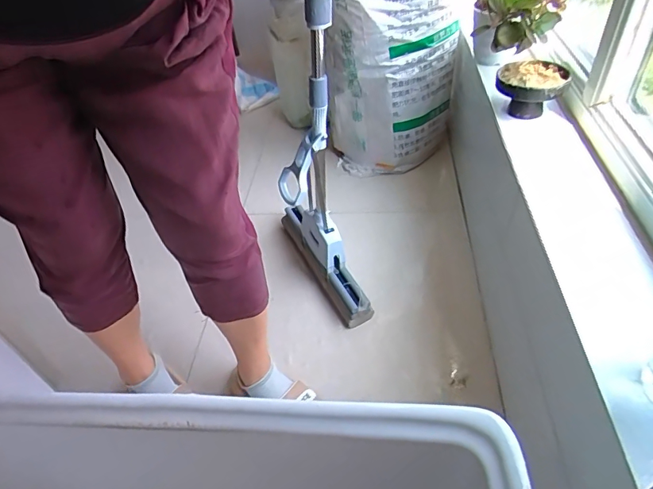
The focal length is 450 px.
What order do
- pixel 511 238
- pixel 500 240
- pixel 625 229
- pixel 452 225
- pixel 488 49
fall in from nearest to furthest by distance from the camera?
pixel 625 229 → pixel 511 238 → pixel 500 240 → pixel 488 49 → pixel 452 225

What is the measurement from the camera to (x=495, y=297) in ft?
2.888

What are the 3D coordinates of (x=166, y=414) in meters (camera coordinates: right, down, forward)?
(-0.131, 0.140, 0.369)

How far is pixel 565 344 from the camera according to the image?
1.769ft

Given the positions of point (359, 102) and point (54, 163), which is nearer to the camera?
point (54, 163)

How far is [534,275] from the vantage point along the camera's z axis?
0.663 metres

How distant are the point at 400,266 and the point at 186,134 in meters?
0.939

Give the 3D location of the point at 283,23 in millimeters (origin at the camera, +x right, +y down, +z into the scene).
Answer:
(-135, -692, 1407)

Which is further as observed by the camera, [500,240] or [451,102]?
[451,102]

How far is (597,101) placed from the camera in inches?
29.52

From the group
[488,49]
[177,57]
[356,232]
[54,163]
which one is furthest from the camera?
[356,232]

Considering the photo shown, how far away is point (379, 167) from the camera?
130.9 centimetres

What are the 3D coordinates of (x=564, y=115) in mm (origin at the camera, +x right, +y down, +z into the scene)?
(441, -239, 834)

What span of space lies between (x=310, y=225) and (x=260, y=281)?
13.60 inches

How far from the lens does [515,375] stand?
0.743 meters

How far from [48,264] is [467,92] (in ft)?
3.361

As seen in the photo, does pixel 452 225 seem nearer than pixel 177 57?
No

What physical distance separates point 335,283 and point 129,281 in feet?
1.425

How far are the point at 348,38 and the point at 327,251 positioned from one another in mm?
538

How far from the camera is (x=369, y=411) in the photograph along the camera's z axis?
0.359 meters

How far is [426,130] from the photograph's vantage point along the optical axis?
1.270m

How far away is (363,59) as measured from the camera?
3.684 feet
